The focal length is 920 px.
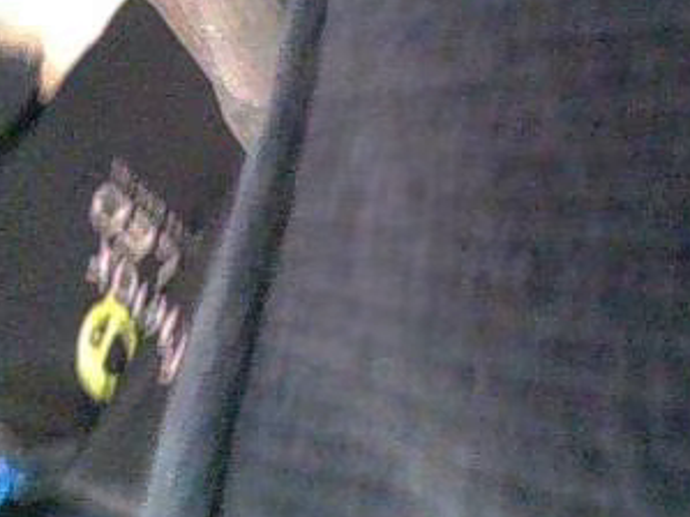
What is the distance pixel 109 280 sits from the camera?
789mm

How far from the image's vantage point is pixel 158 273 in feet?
2.680

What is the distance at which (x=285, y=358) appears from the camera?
0.214 feet

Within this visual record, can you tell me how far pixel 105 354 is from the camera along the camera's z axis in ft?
2.552

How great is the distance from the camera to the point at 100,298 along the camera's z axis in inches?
30.81
